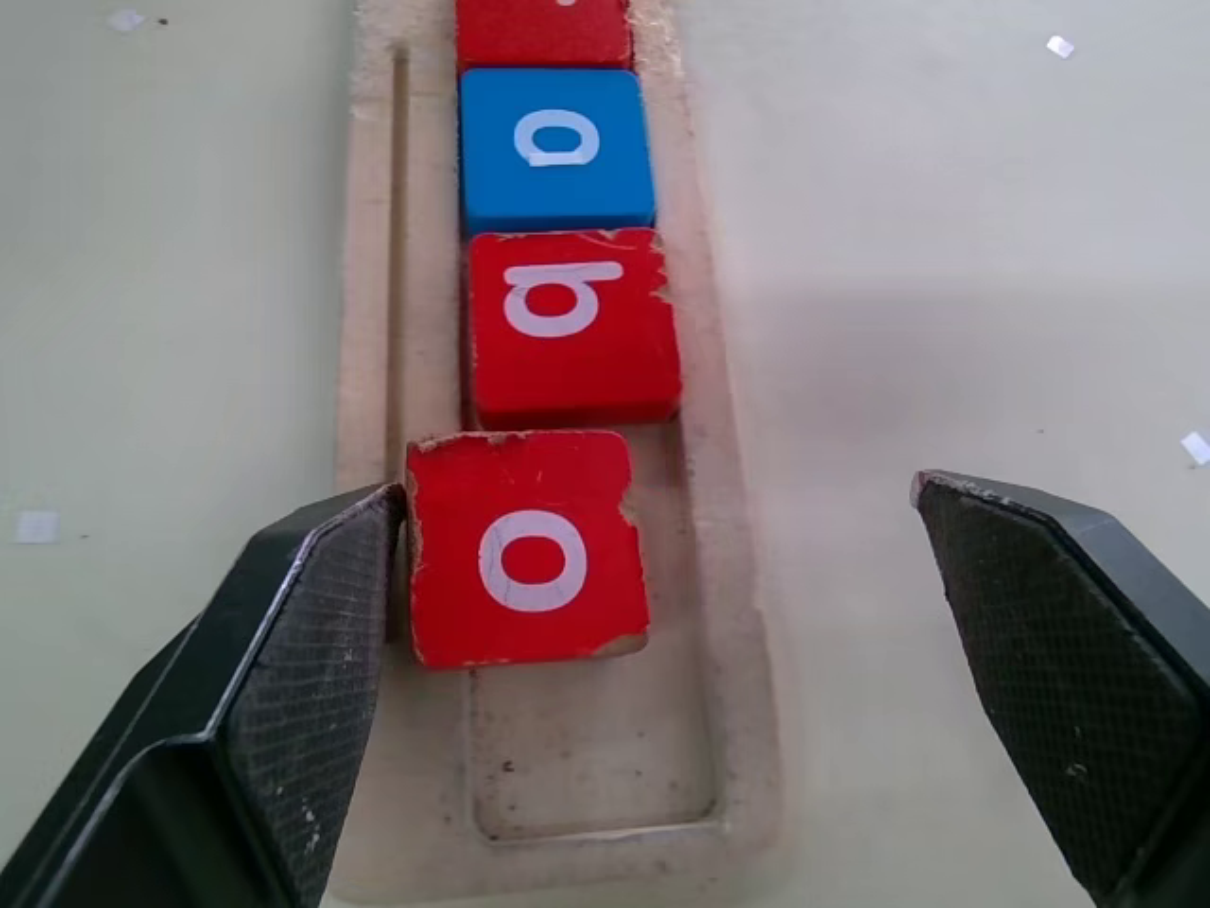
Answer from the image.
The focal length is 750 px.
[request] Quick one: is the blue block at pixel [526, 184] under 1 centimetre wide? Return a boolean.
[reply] false
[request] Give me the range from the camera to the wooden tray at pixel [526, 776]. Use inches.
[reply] about 3.8 inches
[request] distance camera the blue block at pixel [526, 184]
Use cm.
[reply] about 12.3 centimetres
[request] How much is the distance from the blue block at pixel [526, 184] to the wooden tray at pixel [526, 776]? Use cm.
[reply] about 9.0 centimetres
